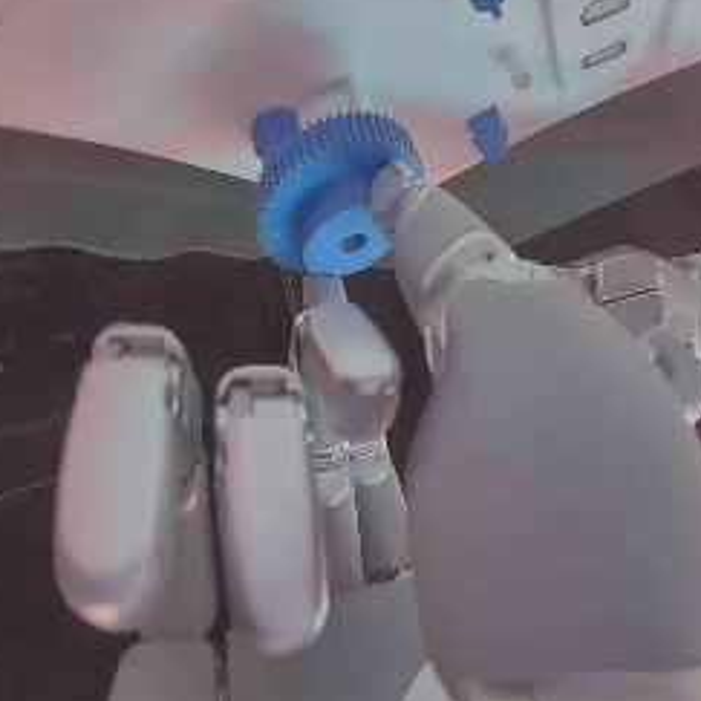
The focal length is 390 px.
The range from the camera to point (483, 113) is 203 millimeters.
When point (151, 4) and point (263, 24) are compared by distance to the camera, the closer is point (151, 4).
Point (460, 128) lies at roughly 220 millimeters from the camera.
The camera depth at point (186, 33) is 108 millimeters.
